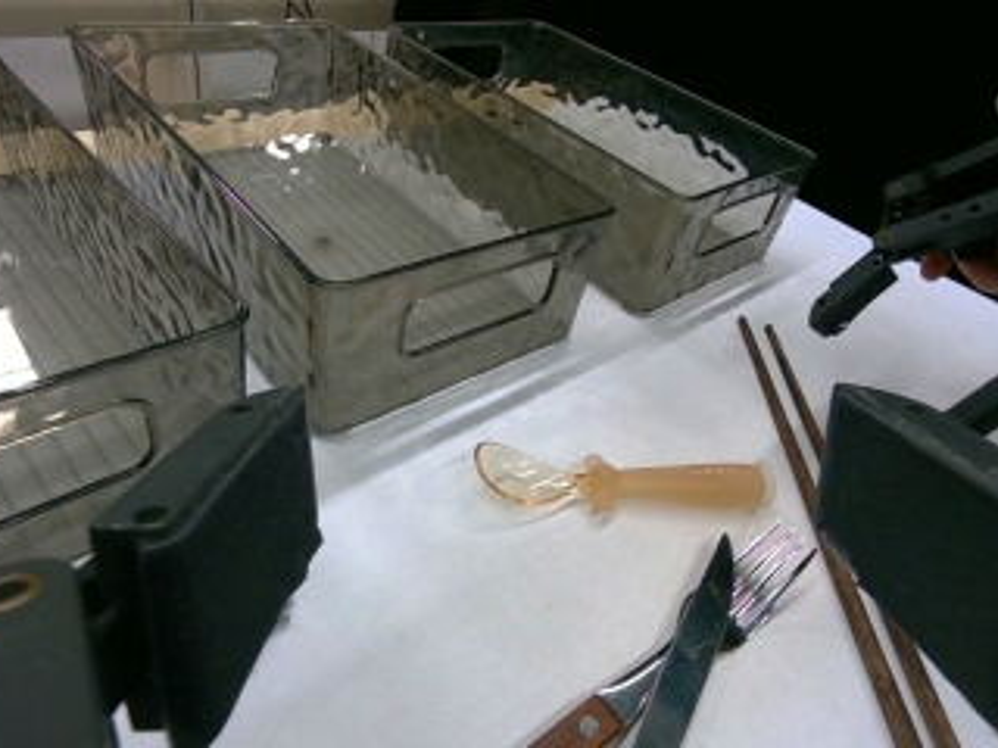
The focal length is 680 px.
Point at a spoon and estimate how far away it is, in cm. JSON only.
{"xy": [721, 484], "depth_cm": 28.0}
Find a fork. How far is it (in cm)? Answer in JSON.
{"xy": [775, 559], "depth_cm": 27.3}
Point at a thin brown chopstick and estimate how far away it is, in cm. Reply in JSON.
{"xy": [934, 712], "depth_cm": 23.3}
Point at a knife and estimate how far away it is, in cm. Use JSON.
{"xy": [603, 715], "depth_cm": 20.3}
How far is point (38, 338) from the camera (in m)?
0.28
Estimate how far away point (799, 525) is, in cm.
29.1
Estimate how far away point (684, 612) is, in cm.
23.9
